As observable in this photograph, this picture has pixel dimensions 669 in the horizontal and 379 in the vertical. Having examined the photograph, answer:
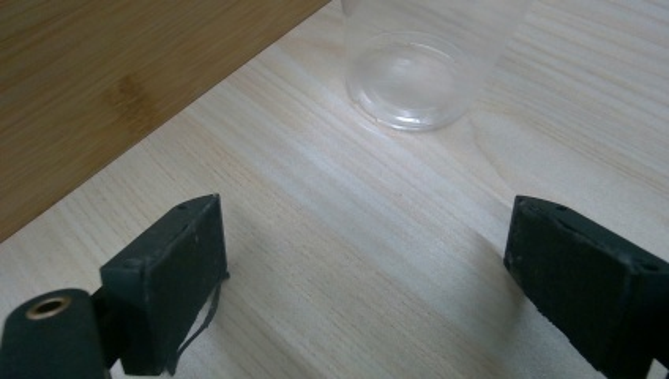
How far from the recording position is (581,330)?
0.065 meters

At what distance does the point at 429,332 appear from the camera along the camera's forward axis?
9.3 centimetres

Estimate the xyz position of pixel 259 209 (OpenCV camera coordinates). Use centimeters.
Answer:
(-2.4, 0.6, 11.0)

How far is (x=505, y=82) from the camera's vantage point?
5.35 inches

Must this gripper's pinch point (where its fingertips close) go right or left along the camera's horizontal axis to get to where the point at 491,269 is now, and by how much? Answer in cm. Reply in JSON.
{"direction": "right", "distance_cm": 3.8}

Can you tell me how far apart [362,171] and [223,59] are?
0.069 meters

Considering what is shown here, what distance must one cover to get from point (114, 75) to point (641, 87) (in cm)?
19.0

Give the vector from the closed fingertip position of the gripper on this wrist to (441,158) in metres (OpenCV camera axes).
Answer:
(0.028, -0.017, 0.007)

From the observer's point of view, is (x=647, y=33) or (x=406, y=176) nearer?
(x=406, y=176)

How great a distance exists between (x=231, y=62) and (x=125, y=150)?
0.051 m

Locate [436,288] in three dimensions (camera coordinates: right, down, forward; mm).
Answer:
(29, 28, 98)

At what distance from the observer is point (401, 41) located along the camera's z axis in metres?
0.093

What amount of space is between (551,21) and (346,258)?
145 mm

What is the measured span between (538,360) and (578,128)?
0.277ft

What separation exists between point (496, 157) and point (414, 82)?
0.041 m

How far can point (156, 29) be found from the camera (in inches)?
4.06

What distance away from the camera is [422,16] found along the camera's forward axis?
0.084 meters

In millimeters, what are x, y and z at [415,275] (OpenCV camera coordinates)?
(24, 25, 100)

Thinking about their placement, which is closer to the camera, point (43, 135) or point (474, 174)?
point (43, 135)

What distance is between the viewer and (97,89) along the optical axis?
0.099 metres

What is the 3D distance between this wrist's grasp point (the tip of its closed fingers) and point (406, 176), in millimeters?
19

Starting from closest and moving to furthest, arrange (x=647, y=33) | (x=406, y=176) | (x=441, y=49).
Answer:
(x=441, y=49) → (x=406, y=176) → (x=647, y=33)

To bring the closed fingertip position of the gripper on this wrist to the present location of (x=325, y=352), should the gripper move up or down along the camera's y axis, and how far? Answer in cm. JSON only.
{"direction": "down", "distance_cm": 3.7}

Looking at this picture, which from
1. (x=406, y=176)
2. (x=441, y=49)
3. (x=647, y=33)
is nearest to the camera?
(x=441, y=49)

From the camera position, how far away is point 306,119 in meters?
0.127

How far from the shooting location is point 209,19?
4.56 inches

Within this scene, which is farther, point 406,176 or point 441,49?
point 406,176
